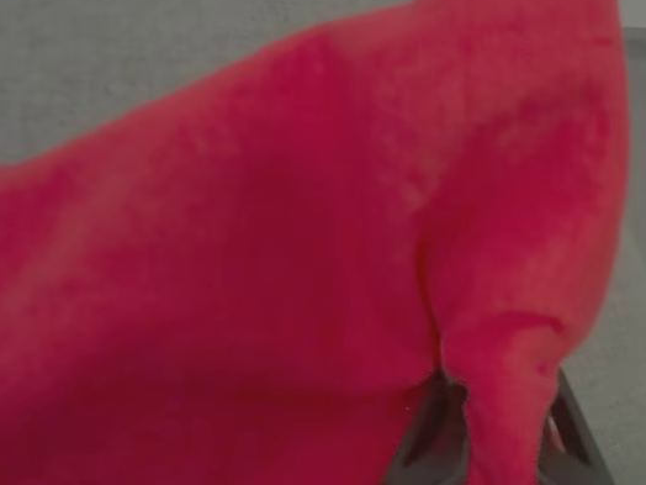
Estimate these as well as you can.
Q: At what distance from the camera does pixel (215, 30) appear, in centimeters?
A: 24cm
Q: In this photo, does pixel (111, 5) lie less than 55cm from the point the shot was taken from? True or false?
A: True
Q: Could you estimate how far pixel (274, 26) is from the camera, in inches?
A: 10in
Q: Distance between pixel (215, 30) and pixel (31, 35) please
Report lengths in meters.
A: 0.06m
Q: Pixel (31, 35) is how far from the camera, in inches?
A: 9in
